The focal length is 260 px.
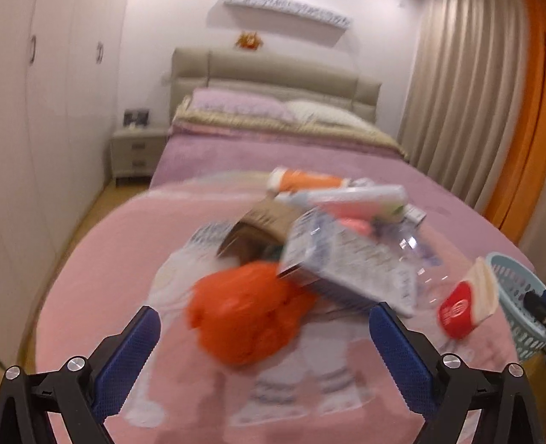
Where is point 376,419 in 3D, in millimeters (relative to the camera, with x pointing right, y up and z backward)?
(83, -154, -152)

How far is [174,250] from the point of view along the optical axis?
0.290 metres

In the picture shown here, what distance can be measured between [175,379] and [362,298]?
16.3 cm

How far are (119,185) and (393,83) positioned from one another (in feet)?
9.319

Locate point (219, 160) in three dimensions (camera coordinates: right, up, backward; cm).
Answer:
(-23.6, 27.7, -113.9)

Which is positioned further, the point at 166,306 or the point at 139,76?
the point at 139,76

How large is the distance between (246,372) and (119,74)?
2469 millimetres

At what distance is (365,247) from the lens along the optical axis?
21.6cm

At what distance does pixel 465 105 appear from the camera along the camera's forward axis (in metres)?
1.643

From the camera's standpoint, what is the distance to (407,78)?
7.590ft

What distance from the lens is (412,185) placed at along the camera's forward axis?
134.5cm

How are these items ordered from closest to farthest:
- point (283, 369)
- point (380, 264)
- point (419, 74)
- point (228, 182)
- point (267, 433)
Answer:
1. point (267, 433)
2. point (283, 369)
3. point (380, 264)
4. point (228, 182)
5. point (419, 74)

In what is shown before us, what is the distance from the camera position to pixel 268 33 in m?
1.874

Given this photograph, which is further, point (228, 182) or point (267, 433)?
point (228, 182)

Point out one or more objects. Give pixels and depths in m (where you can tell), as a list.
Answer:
- light blue mesh basket (518, 289)
- paper cup (465, 302): 0.202 m
- long printed box (352, 268): 0.200 m
- crumpled orange bag (245, 319): 0.155 m

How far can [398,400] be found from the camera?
0.550ft

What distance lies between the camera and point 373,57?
2.158 meters

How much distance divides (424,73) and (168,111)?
254.3 centimetres
